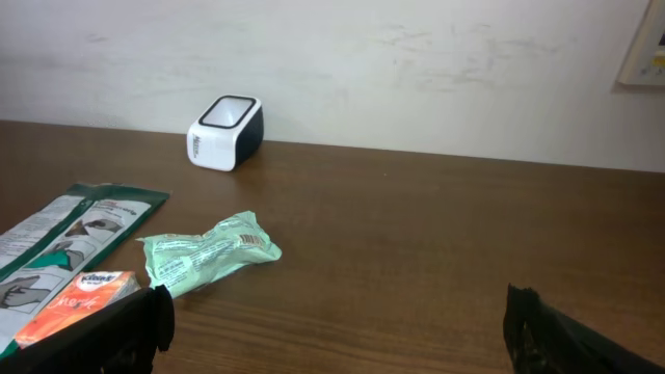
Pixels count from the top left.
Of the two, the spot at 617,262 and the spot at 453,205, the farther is the spot at 453,205.
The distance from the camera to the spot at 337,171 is 54.5 centimeters.
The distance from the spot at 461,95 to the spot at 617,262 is 32.1 centimeters.
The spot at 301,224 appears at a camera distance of 41.7 centimeters.
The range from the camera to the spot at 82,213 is 39.7 centimeters.
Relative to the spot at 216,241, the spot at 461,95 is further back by 24.4 centimeters.
